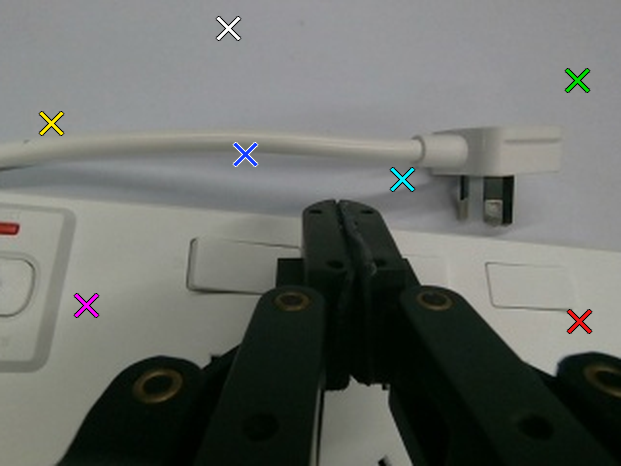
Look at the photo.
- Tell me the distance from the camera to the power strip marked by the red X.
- 131 mm
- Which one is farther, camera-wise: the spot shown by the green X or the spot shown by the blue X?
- The spot shown by the green X
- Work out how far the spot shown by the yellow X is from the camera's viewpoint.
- 139 mm
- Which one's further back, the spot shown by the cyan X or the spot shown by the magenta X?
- The spot shown by the cyan X
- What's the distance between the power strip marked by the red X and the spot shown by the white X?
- 166 mm
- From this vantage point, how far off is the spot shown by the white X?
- 170 mm
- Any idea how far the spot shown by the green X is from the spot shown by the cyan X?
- 122 mm
